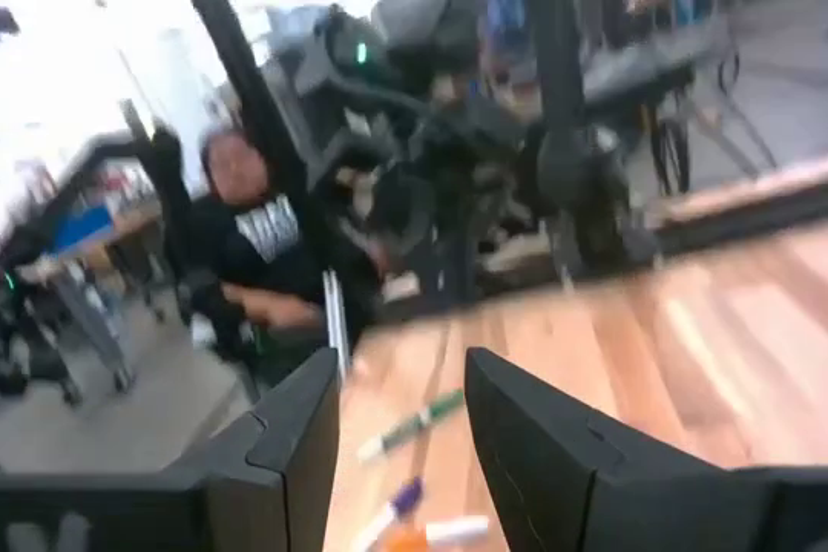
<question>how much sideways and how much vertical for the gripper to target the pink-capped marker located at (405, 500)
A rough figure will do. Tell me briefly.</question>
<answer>Move 1 inch right and 11 inches down to align with the pink-capped marker located at (405, 500).</answer>
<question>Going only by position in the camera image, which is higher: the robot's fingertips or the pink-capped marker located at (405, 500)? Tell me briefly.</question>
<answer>The robot's fingertips are higher in the camera image.</answer>
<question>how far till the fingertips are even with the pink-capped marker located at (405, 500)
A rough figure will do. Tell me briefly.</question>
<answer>About 10 inches, forward only.</answer>
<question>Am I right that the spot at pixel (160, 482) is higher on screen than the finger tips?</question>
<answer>No.</answer>
